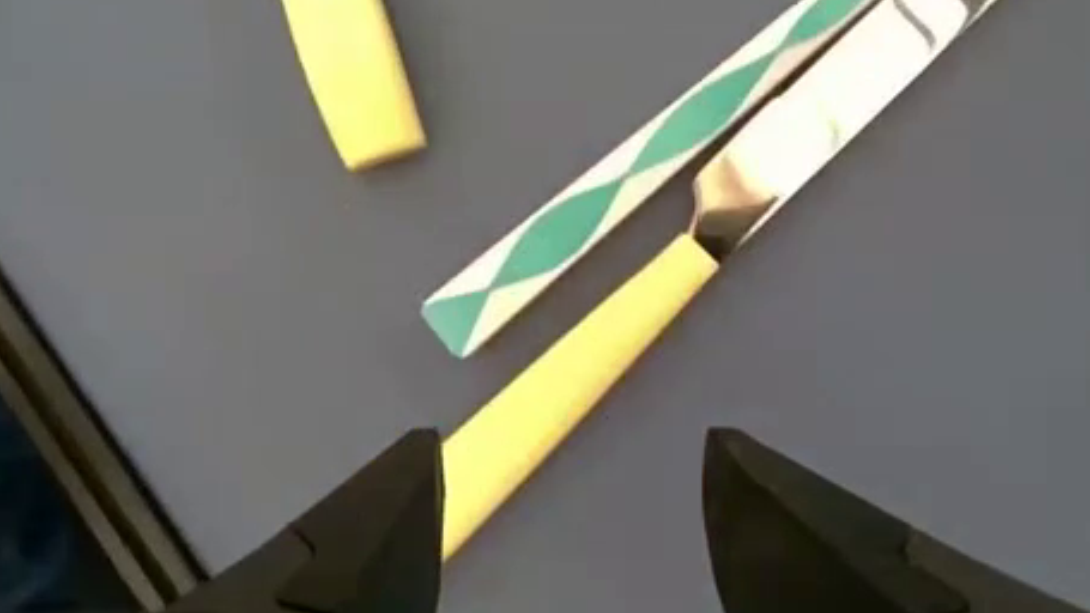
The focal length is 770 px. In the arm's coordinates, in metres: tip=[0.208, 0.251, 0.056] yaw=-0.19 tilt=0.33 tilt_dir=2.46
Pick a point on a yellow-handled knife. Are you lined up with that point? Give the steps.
Yellow-handled knife: pixel (568, 377)
Where the gripper would land: (635, 378)
Error right in the picture ≈ -0.013 m
Error up in the picture ≈ 0.000 m
Picture right, in the arm's axes = (cos(yaw), sin(yaw)) = (cos(-0.19), sin(-0.19)) = (0.982, -0.189)
Picture up, in the arm's axes = (-sin(yaw), cos(yaw)) = (0.189, 0.982)
Move = error right * picture right + error up * picture up = -0.013 * (0.982, -0.189) + 0.000 * (0.189, 0.982) = (-0.013, 0.002) m
Target = tip + move = (0.208, 0.251) + (-0.013, 0.002) = (0.195, 0.253) m
Length of the move = sqrt((-0.013)^2 + 0.002^2) = 0.013 m
Lined up (within 0.02 m)? 0.013 < 0.02, so yes
